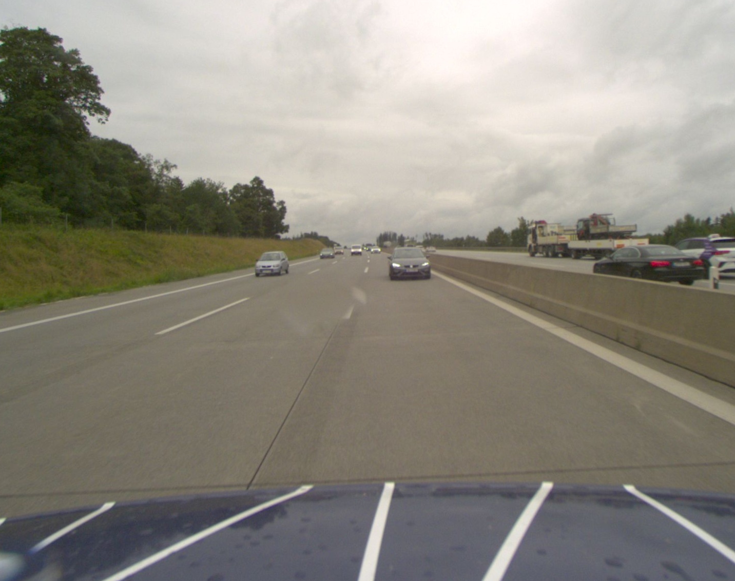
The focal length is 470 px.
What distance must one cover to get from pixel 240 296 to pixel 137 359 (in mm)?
9374

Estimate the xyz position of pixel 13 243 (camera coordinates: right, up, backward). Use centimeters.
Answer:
(-1766, 248, -2420)

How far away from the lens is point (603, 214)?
112 ft

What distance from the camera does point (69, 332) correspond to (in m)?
10.8

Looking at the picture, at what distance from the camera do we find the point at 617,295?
6865 mm

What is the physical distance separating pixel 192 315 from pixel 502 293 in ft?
27.7

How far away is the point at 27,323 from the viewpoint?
1259 cm

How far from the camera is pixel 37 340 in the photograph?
994 cm

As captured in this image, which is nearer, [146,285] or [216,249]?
[146,285]

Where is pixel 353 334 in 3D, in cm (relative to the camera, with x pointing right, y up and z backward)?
(-25, -80, -892)

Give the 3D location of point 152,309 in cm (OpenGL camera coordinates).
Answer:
(-643, -50, -1450)

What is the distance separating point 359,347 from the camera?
25.7ft

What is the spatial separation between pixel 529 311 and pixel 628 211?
27.6 metres

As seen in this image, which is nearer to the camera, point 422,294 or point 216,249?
point 422,294

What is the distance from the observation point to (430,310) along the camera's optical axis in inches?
445

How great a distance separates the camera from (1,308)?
15690mm

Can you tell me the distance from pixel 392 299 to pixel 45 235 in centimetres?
2337

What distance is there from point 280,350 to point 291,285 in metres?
13.3

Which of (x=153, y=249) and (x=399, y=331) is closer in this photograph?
(x=399, y=331)

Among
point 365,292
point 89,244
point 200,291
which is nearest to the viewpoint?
point 365,292

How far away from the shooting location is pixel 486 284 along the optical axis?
15.1 meters

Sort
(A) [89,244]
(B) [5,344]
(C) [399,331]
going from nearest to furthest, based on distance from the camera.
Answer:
(C) [399,331] → (B) [5,344] → (A) [89,244]

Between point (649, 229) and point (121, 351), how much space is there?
1248 inches
